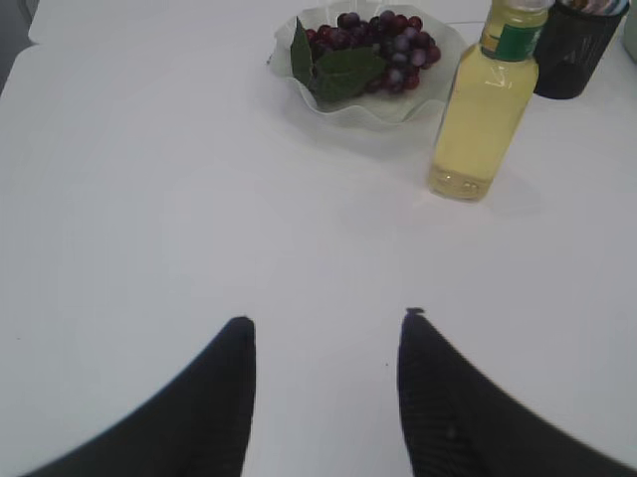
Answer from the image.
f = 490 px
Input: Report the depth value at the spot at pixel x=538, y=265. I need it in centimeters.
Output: 42.6 centimetres.
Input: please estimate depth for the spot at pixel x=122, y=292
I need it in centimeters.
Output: 39.8 centimetres.
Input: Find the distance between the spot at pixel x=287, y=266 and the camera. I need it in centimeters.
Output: 41.7 centimetres.
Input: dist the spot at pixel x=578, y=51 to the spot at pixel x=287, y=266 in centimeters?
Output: 38.0 centimetres.
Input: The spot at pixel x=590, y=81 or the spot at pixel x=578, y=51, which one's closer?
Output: The spot at pixel x=578, y=51.
